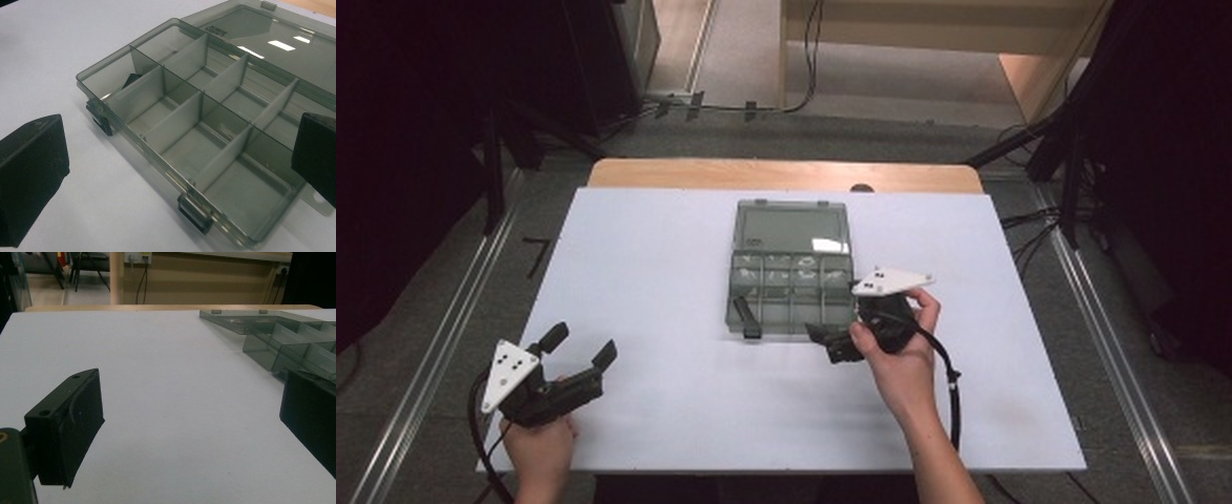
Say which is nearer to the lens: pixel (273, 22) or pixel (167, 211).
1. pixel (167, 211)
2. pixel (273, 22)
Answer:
1
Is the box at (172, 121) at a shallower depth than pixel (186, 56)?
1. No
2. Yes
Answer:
2
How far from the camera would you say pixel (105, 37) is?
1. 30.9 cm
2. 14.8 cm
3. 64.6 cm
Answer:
1
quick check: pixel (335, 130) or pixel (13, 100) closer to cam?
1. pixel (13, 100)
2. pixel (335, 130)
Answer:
2
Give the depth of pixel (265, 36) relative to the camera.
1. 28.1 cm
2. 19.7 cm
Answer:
1
